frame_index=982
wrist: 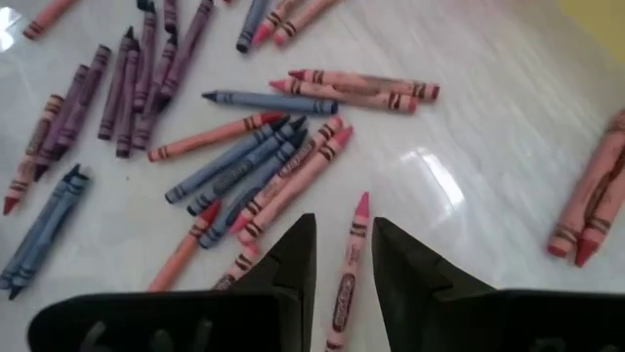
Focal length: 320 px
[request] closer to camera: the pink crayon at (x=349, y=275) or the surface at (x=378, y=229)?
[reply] surface at (x=378, y=229)
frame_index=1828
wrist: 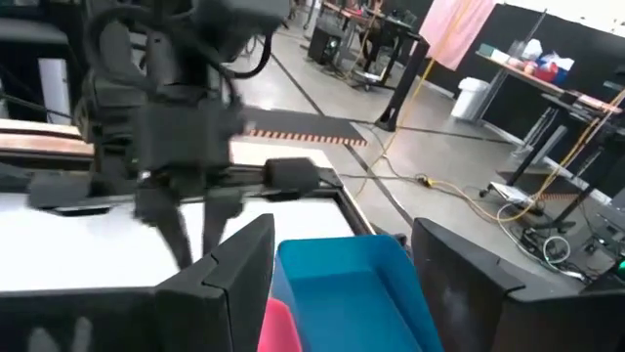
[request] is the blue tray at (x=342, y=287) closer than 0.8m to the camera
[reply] yep
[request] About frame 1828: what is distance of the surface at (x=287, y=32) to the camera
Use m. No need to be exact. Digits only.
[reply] 5.44
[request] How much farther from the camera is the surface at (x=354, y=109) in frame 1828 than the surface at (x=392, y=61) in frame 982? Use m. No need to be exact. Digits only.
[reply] 3.49
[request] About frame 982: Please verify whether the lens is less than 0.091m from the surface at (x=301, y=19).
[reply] nope
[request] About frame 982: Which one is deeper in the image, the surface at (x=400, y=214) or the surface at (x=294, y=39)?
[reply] surface at (x=294, y=39)
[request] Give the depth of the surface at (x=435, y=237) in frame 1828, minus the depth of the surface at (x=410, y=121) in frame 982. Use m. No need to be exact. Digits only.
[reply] -0.10
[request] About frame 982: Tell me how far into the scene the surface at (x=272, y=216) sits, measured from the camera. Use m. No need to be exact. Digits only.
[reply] 0.18
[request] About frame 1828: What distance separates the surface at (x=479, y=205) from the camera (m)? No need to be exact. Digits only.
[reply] 2.73
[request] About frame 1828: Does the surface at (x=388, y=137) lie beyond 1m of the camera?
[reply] yep
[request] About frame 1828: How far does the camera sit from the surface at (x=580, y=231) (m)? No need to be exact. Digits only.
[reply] 2.47
